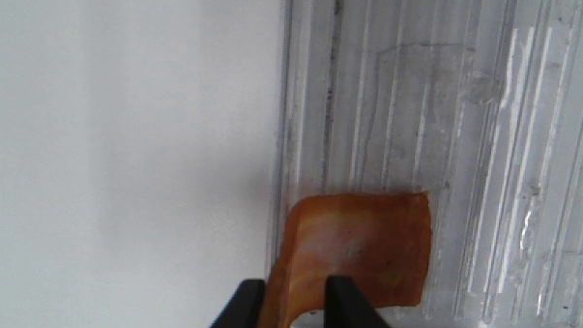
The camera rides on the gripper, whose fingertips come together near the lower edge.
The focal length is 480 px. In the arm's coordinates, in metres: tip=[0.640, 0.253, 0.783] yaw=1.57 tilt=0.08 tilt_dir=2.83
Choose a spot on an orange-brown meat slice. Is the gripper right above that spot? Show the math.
Orange-brown meat slice: pixel (358, 246)
Going straight down, the gripper lands at: (287, 239)
Error right in the image ≈ 0.025 m
Error up in the image ≈ -0.002 m
Image right, in the arm's axes = (cos(yaw), sin(yaw)) = (cos(1.57), sin(1.57)) = (0.001, 1.000)
Image up, in the arm's axes = (-sin(yaw), cos(yaw)) = (-1.000, 0.001)
Move = error right × image right + error up × image up = 0.025 × (0.001, 1.000) + (-0.002) × (-1.000, 0.001) = (0.002, 0.025) m
New position = tip + move = (0.640, 0.253) + (0.002, 0.025) = (0.642, 0.278) m
Distance to move = √(0.002² + 0.025²) = 0.025 m
Lined up (within 0.02 m)? 0.025 ≥ 0.02, so no
